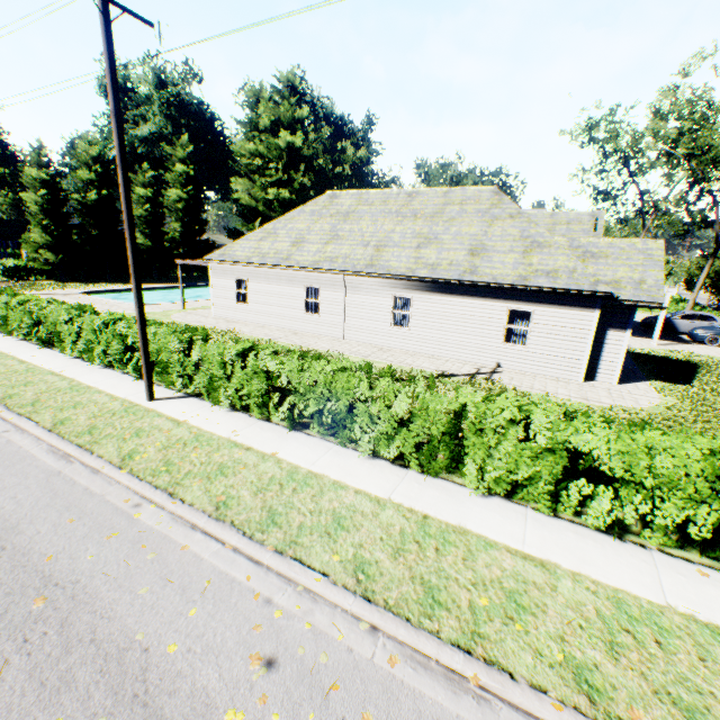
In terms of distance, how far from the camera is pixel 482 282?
14.5m

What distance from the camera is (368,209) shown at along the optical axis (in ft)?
65.8

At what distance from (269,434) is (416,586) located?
4.84 meters

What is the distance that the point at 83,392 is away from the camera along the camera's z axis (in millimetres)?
10211

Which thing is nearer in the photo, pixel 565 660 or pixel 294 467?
pixel 565 660

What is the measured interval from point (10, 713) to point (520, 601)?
5.49m

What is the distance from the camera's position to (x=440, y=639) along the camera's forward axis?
4133mm

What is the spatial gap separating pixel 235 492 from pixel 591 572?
5714 millimetres

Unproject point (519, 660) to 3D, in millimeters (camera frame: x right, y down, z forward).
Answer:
(1750, 3308, 3957)

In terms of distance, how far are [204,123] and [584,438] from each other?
67523 mm

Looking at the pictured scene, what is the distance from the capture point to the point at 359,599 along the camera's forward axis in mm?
4562

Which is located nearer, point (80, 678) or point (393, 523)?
point (80, 678)

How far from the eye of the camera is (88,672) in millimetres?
3727

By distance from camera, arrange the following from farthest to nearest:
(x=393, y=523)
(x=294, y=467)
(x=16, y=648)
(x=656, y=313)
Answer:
(x=656, y=313) > (x=294, y=467) > (x=393, y=523) > (x=16, y=648)

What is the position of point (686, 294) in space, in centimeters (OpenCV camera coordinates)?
(6355, -1280, 7000)

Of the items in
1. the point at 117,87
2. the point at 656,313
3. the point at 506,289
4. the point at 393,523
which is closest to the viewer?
the point at 393,523

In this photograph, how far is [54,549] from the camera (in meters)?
5.16

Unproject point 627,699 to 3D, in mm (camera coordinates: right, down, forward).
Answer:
(2718, 3450, 3662)

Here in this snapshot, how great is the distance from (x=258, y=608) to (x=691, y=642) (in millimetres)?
5194

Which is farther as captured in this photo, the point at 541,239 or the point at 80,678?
the point at 541,239

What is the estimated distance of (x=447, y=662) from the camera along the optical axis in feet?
13.0

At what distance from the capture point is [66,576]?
477 centimetres

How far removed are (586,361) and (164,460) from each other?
14121mm
